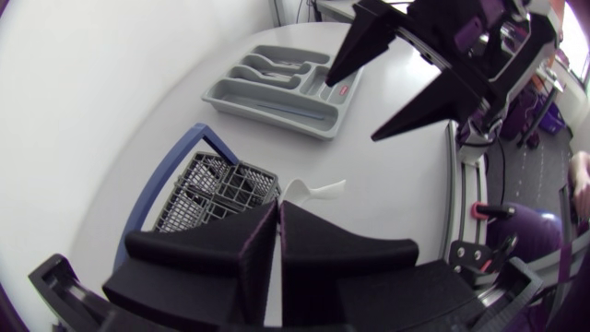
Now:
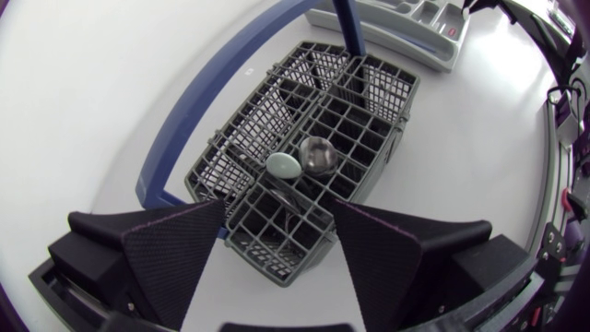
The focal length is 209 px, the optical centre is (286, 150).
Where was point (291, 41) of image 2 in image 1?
hidden
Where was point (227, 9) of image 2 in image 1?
[148, 95]
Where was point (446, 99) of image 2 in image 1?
[330, 163]
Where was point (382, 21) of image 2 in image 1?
[274, 99]
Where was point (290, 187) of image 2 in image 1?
hidden
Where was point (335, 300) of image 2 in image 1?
out of view
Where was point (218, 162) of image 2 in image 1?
hidden
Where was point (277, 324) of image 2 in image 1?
out of view
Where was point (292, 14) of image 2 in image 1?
[167, 176]
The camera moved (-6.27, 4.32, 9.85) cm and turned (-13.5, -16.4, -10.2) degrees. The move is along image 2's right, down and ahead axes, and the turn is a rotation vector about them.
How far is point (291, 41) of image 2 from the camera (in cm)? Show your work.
Match in image 1: hidden, so can't triangulate
Depth ≈ 43.2 cm
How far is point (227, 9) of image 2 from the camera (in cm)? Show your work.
Match in image 1: (148, 95)
Lens distortion: too large to triangulate
Depth ≈ 55.1 cm
